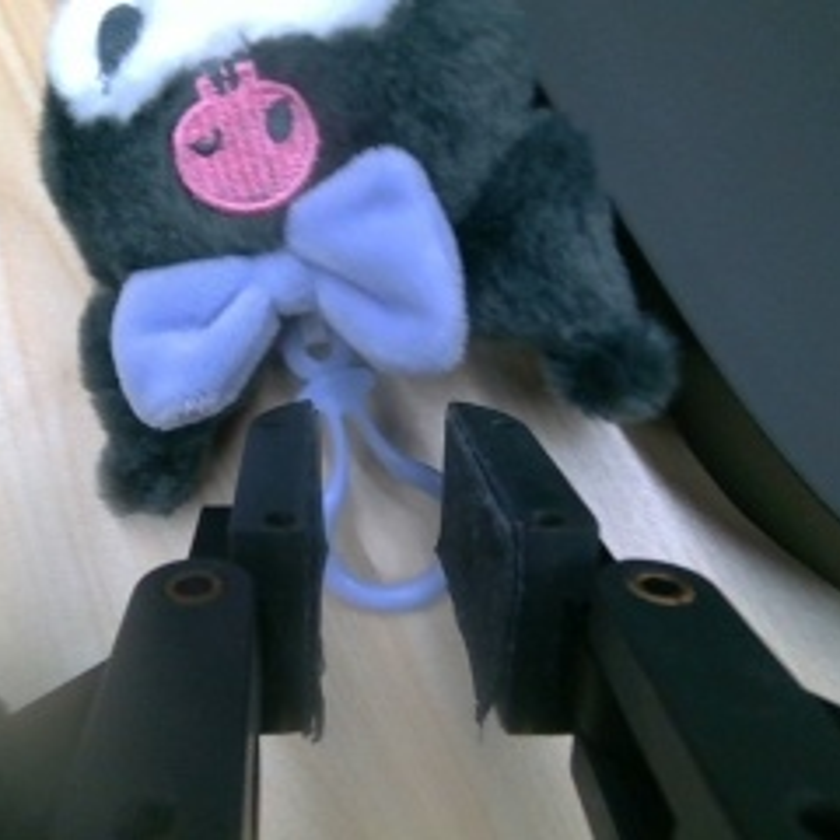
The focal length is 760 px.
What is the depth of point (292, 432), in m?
0.09
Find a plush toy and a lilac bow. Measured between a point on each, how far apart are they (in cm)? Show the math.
Plush toy: at (316, 173), depth ≈ 9.7 cm
Lilac bow: at (362, 271), depth ≈ 9.7 cm
Difference across the image ≈ 1.4 cm
Depth difference = 9.7 - 9.7 = 0.0 cm
Total distance = √(difference across the image² + depth difference²) = √(1.4² + 0.0²) = 1.4 cm
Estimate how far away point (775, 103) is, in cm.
13.0
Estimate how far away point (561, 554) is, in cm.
7.4
